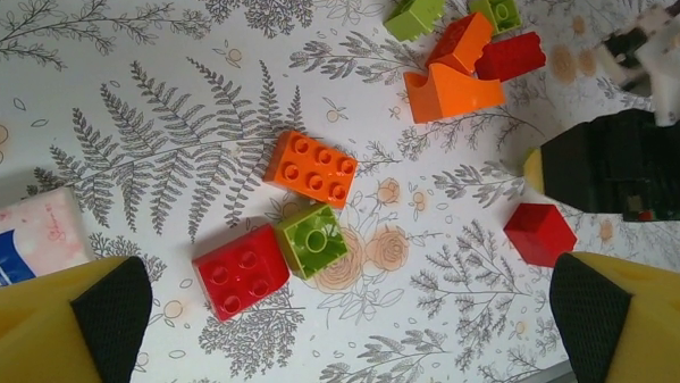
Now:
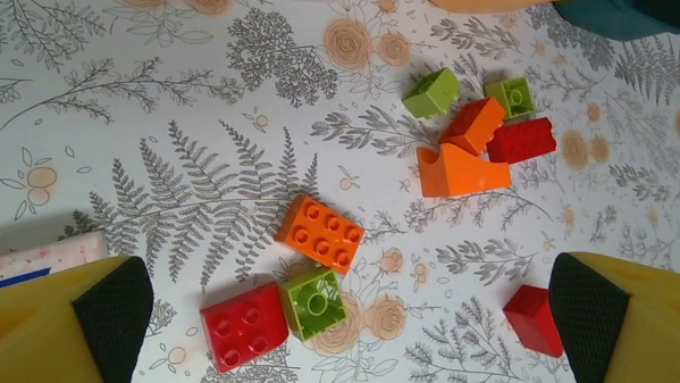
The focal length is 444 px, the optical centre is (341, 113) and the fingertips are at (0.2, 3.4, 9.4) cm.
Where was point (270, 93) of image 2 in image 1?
[241, 25]
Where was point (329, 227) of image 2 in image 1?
[321, 161]
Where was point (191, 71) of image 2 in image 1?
[148, 5]
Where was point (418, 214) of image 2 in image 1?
[411, 141]
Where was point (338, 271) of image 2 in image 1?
[335, 205]
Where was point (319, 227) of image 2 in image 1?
[310, 162]
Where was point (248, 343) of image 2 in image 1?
[247, 288]
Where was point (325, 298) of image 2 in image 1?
[323, 234]
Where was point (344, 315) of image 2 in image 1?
[345, 249]
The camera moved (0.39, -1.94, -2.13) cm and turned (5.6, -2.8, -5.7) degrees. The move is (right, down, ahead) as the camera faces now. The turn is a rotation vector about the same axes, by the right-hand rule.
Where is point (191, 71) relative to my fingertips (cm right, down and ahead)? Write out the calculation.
Match in image 1: (148, 5)
Lens distortion: small
Without the rotation = (148, 5) rotated by (-5.6, 2.8, 5.7) degrees = (186, 35)
Parallax in y = 35 - 71 = -36 px
Pixels from centre = 35 - 113 = -78 px
Depth = (focal length · move down - pixels from centre · move ahead) / parallax = (444 · (-1.94) - (-78) · (-2.13)) / (-36) = (-861.36 - 166.14) / (-36) = -1027.5 / (-36) = 28.5 cm
Right of the camera = (x - centre x) · depth / focal length = (191 - 341) · 28.5 / 444 = -9.6 cm
Down from the camera = (y - centre y) · depth / focal length = (71 - 113) · 28.5 / 444 = -2.7 cm
From the fingertips = (right, down, depth) - fingertips = (-9.6, -2.7, 28.5) - (0.2, 3.4, 9.4) = (-9.8, -6.1, 19.1) cm
Would the fingertips close on that exact spot? no
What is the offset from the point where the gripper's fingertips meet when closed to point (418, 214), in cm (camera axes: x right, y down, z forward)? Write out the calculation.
Match in image 1: (411, 141)
Lens distortion: small
Without the rotation = (411, 141) rotated by (-5.6, 2.8, 5.7) degrees = (429, 193)
Parallax in y = 193 - 214 = -21 px
Pixels from centre = 193 - 113 = 80 px
Depth = (focal length · move down - pixels from centre · move ahead) / parallax = (444 · (-1.94) - 80 · (-2.13)) / (-21) = (-861.36 - (-170.4)) / (-21) = -690.96 / (-21) = 32.9 cm
Right of the camera = (x - centre x) · depth / focal length = (418 - 341) · 32.9 / 444 = 5.7 cm
Down from the camera = (y - centre y) · depth / focal length = (214 - 113) · 32.9 / 444 = 7.5 cm
From the fingertips = (right, down, depth) - fingertips = (5.7, 7.5, 32.9) - (0.2, 3.4, 9.4) = (5.5, 4.1, 23.5) cm
Would the fingertips close on that exact spot? no
